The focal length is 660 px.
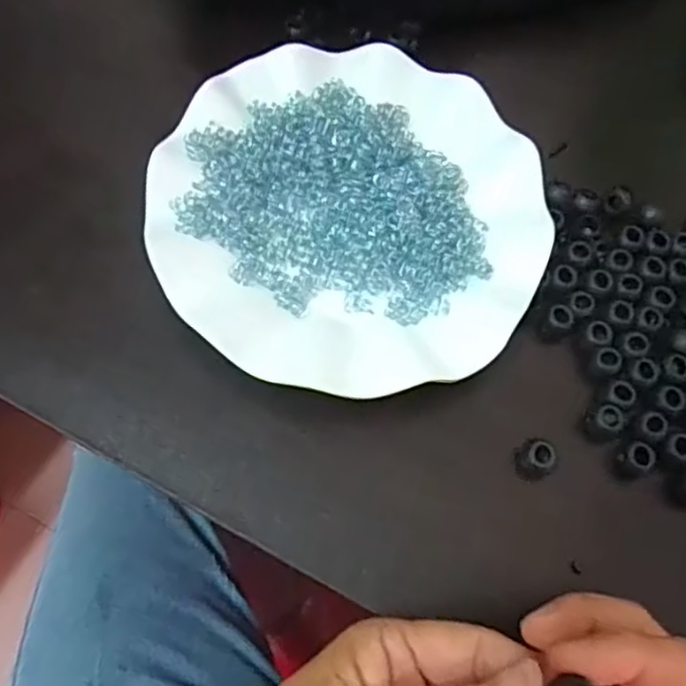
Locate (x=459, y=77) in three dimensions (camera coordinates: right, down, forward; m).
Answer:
(0.060, -0.138, 0.342)

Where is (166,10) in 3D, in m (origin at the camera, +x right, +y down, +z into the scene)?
(-0.100, -0.189, 0.375)

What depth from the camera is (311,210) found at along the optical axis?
32.1 centimetres

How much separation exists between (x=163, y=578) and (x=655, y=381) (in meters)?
0.35

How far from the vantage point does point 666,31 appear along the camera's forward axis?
375 mm

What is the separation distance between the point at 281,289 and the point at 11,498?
82.2 cm

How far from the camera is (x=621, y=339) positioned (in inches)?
12.15

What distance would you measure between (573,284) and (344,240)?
11.2cm

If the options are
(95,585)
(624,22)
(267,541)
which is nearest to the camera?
(267,541)

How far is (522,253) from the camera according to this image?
31.1 cm

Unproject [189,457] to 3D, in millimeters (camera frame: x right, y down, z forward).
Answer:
(-65, 49, 280)

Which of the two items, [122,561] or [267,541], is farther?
[122,561]

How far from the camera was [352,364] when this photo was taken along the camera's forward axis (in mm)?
293

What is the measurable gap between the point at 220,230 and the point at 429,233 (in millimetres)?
99

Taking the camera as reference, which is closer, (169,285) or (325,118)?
(169,285)

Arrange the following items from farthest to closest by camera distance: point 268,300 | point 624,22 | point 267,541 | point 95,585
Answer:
point 95,585 > point 624,22 > point 268,300 > point 267,541

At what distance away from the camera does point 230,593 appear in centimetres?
49.0

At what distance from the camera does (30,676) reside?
430 millimetres

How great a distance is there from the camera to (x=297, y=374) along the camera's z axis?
28.8cm

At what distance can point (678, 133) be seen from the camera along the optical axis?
37.4cm

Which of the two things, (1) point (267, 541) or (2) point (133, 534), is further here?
(2) point (133, 534)

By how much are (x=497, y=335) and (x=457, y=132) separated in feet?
0.37

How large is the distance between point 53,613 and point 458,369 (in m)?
0.34
